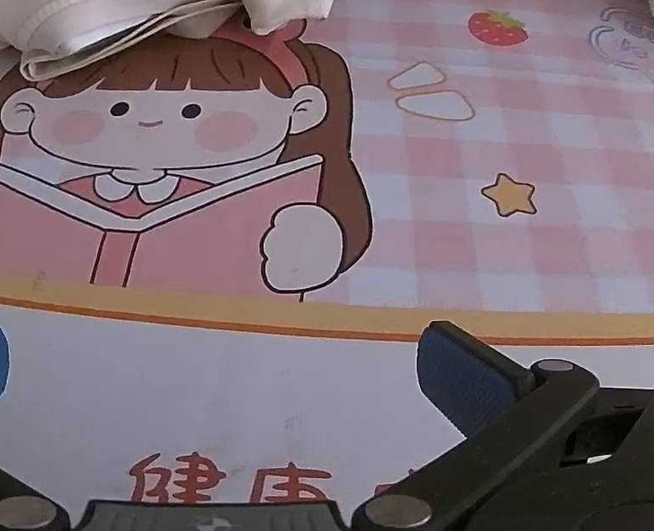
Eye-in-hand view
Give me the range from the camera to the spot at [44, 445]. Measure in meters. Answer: Somewhere near 0.195 meters.
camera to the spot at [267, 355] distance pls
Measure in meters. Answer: 0.225 meters or so.
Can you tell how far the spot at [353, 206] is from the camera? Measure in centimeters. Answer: I'd estimate 27.0 centimeters.
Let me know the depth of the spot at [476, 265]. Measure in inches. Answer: The depth is 10.0 inches.
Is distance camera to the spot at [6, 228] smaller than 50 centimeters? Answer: Yes.
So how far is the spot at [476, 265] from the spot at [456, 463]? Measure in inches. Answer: 7.5 inches or so.
